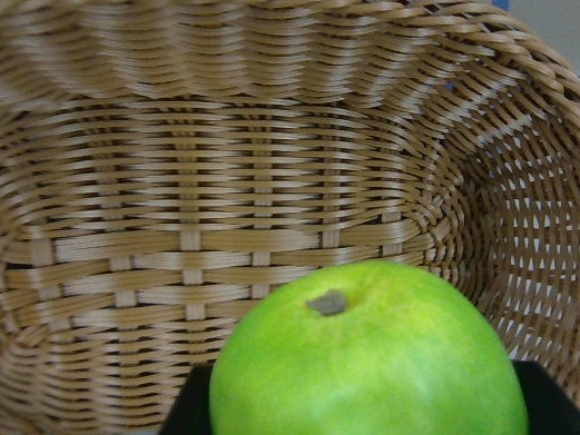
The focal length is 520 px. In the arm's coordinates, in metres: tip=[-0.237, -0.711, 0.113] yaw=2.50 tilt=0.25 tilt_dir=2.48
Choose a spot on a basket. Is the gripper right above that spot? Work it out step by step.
Basket: pixel (194, 136)
Spot straight below the gripper: (297, 286)
Error right in the image ≈ -0.046 m
Error up in the image ≈ 0.075 m
Image right, in the arm's axes = (cos(yaw), sin(yaw)) = (cos(2.50), sin(2.50)) = (-0.801, 0.598)
Image up, in the arm's axes = (-sin(yaw), cos(yaw)) = (-0.598, -0.801)
Move = error right * image right + error up * image up = -0.046 * (-0.801, 0.598) + 0.075 * (-0.598, -0.801) = (-0.008, -0.088) m
New position = tip + move = (-0.237, -0.711) + (-0.008, -0.088) = (-0.245, -0.799) m
Length of the move = sqrt((-0.008)^2 + (-0.088)^2) = 0.088 m
Lined up (within 0.02 m)? 0.088 >= 0.02, so no
